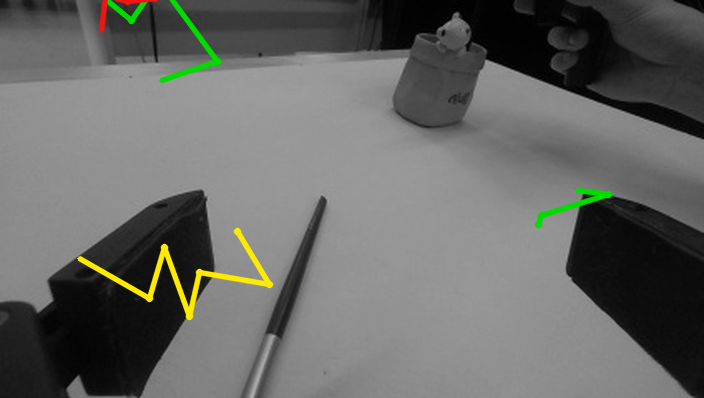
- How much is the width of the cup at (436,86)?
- 2.9 inches
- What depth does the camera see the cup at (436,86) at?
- 13.7 inches
